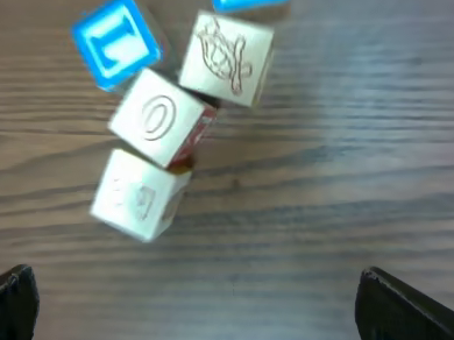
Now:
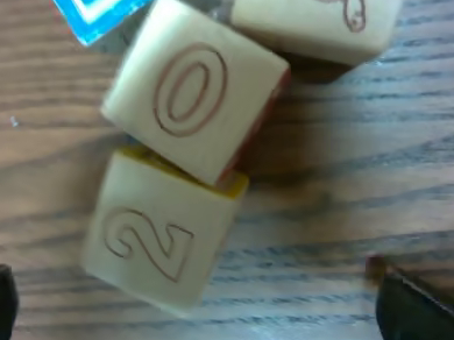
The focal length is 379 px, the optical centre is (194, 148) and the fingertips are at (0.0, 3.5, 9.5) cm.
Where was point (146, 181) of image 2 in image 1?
[131, 165]
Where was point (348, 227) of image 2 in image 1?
[248, 201]
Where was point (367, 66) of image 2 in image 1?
[258, 109]
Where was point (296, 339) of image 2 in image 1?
[217, 271]
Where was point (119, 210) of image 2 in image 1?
[115, 180]
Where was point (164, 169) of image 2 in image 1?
[142, 159]
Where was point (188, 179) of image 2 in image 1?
[153, 164]
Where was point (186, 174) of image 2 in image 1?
[153, 161]
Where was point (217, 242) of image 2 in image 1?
[167, 197]
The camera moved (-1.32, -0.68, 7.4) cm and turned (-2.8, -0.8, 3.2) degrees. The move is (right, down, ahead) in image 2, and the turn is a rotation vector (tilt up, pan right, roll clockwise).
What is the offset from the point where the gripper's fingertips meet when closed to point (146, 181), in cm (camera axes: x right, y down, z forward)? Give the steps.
In image 1: (131, 165)
Lens distortion: small
With the camera's turn undone = (131, 165) rotated by (2.8, 0.8, -3.2) degrees = (137, 150)
Shift in y = 150 - 181 = -31 px
Pixels from centre = 150 - 148 = 2 px
Depth = (focal length · move down - pixels from centre · move ahead) / shift = (379 · (-0.68) - 2 · 7.4) / (-31) = (-257.72 - 14.8) / (-31) = -272.52 / (-31) = 8.8 cm
Right of the camera = (x - centre x) · depth / focal length = (146 - 194) · 8.8 / 379 = -1.1 cm
Down from the camera = (y - centre y) · depth / focal length = (181 - 148) · 8.8 / 379 = 0.8 cm
Offset = (right, down, depth) - fingertips = (-1.1, 0.8, 8.8) - (0.0, 3.5, 9.5) = (-1.1, -2.7, -0.7) cm
Would the fingertips close on that exact spot? no
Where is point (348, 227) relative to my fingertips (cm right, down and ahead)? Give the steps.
In image 1: (248, 201)
Lens distortion: small
With the camera's turn undone = (248, 201) rotated by (2.8, 0.8, -3.2) degrees = (255, 179)
Shift in x = 255 - 348 = -93 px
Pixels from centre = 255 - 194 = 61 px
Depth = (focal length · move right - pixels from centre · move ahead) / shift = (379 · (-1.32) - 61 · 7.4) / (-93) = (-500.28 - 451.4) / (-93) = -951.68 / (-93) = 10.2 cm
Right of the camera = (x - centre x) · depth / focal length = (348 - 194) · 10.2 / 379 = 4.1 cm
Down from the camera = (y - centre y) · depth / focal length = (227 - 148) · 10.2 / 379 = 2.1 cm
Offset = (right, down, depth) - fingertips = (4.1, 2.1, 10.2) - (0.0, 3.5, 9.5) = (4.1, -1.4, 0.7) cm
Would the fingertips close on that exact spot? maybe
